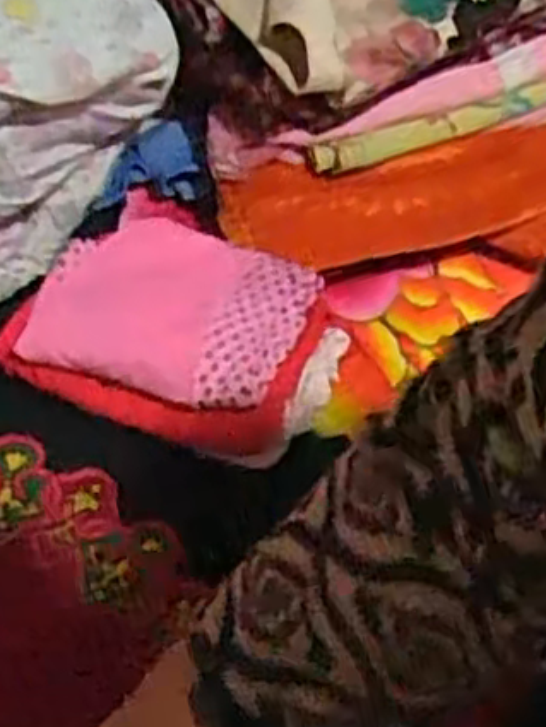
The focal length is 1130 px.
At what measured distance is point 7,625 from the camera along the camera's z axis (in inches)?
25.36

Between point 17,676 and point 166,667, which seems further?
point 17,676

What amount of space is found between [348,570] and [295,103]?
0.401 m

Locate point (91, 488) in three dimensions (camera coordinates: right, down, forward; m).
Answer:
(-0.109, 0.076, 0.683)

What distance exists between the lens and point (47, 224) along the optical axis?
779mm

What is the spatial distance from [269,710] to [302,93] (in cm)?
42.2

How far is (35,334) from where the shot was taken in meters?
0.700

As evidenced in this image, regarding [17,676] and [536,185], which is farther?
[536,185]

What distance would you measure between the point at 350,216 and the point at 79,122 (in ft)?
0.576

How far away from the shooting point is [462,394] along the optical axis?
34.9cm

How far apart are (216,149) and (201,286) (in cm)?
10.4

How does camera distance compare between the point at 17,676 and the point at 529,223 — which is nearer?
the point at 17,676

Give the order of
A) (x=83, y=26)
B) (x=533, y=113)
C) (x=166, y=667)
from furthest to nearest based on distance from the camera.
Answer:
1. (x=533, y=113)
2. (x=83, y=26)
3. (x=166, y=667)

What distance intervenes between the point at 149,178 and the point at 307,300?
0.579 feet

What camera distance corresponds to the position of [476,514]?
34.6 cm

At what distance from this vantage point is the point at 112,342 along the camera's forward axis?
68.6 centimetres

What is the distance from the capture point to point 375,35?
70.8 centimetres

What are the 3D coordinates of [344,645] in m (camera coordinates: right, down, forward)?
(0.024, 0.094, 0.367)

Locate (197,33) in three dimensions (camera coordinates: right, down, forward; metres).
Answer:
(-0.045, -0.199, 0.722)

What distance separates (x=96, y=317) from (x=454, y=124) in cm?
26.5

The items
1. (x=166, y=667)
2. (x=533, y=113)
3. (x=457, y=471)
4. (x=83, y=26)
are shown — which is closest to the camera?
(x=457, y=471)

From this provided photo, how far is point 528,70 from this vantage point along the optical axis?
767mm

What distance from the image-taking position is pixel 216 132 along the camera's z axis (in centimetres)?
75.3
